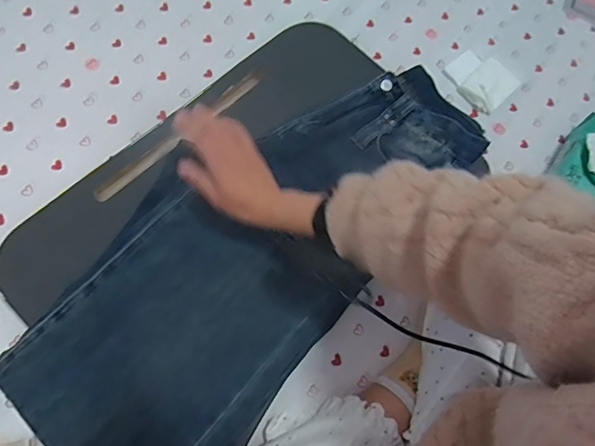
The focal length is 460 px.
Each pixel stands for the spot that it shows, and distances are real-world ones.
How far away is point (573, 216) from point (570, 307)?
5.4 centimetres

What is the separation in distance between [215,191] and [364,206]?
18.8 centimetres

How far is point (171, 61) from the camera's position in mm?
710

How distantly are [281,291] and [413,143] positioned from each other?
27.8 cm

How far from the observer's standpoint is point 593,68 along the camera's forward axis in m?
0.747

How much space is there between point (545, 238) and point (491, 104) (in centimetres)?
53.4

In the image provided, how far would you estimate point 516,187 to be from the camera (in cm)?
35.2

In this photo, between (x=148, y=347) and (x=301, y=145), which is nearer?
(x=148, y=347)

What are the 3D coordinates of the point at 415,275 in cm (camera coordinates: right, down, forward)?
(10.6, 4.7, 40.7)

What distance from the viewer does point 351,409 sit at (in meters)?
0.537

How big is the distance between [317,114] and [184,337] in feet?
1.131

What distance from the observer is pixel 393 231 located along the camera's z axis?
40.1cm

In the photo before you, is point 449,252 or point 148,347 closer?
point 449,252

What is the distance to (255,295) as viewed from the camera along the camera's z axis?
0.558 meters

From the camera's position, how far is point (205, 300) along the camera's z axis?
1.815 ft

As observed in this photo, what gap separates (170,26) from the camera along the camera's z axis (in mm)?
731

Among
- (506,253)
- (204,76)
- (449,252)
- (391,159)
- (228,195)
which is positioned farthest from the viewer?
(204,76)

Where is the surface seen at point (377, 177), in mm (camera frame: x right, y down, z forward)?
(77, -44, 437)

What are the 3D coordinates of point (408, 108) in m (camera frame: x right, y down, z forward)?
(0.161, -0.166, 0.657)

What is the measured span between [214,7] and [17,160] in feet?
1.235

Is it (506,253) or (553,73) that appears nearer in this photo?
(506,253)

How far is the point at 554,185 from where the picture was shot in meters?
0.336

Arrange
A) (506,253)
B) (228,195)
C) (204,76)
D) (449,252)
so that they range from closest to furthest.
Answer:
(506,253)
(449,252)
(228,195)
(204,76)
